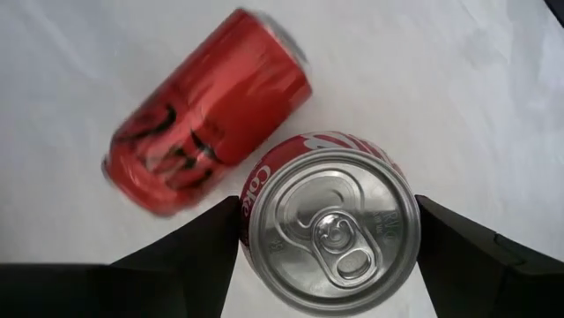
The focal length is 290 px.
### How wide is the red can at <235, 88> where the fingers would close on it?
~5.7 centimeters

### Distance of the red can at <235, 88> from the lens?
~13.9 centimeters

